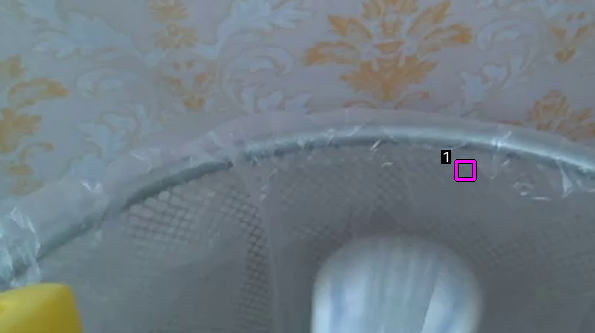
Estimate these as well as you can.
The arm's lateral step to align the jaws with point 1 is 3.7 centimeters right.
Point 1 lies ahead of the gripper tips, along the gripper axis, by 8.5 centimeters.
